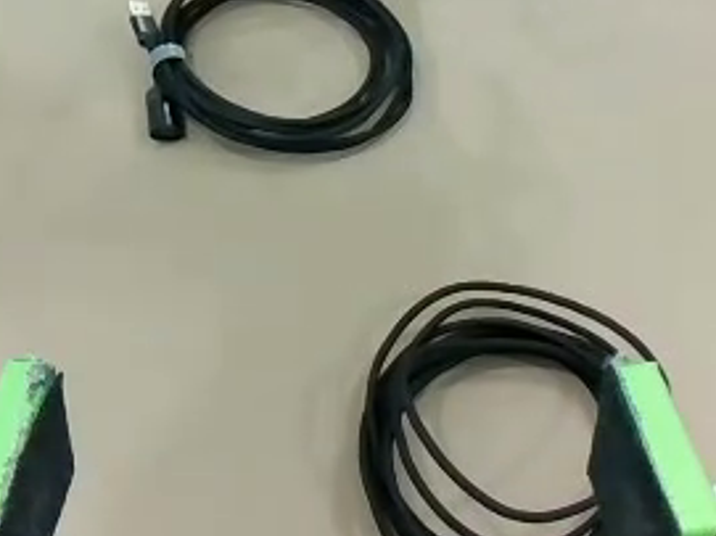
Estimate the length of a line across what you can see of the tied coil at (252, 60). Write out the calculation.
Physical span ≈ 14.9 cm
Opposite edges: (149, 60), (413, 60)
Span in the image = 413 − 149 = 264 px
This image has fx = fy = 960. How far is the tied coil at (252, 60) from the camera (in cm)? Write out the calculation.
Depth = focal length × physical span / span in the image = 960 × 14.9 / 264 = 54.2 cm
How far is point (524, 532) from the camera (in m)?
0.375
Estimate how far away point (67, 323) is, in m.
0.440
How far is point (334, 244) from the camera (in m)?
0.473
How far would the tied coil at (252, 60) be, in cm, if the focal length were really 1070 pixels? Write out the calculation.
Depth = focal length × physical span / span in the image = 1070 × 14.9 / 264 = 60.4 cm
